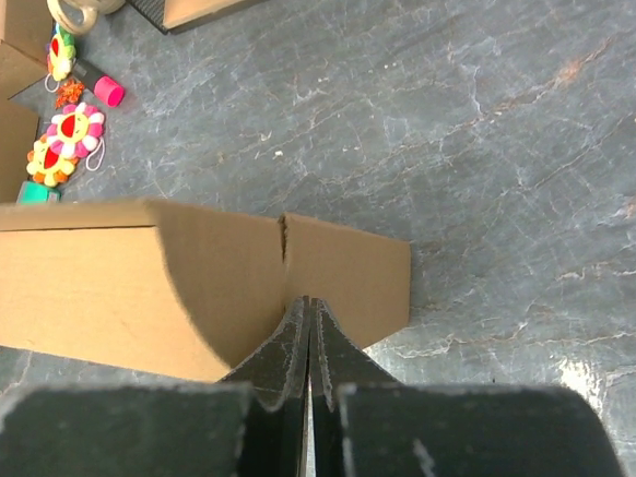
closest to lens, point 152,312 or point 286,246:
Point 152,312.
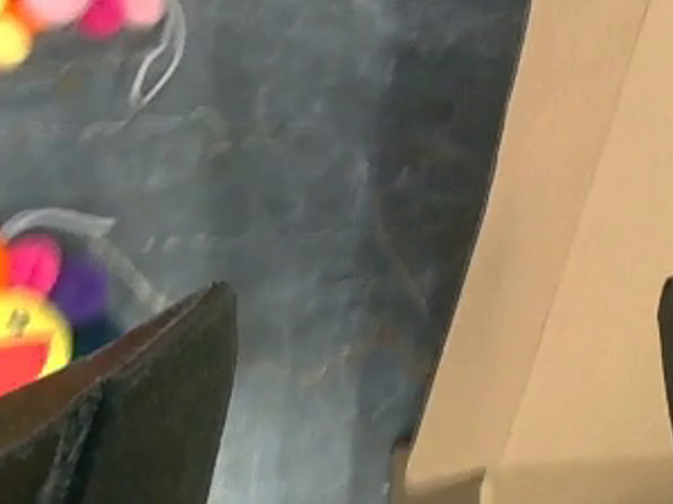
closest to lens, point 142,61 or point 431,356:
Point 142,61.
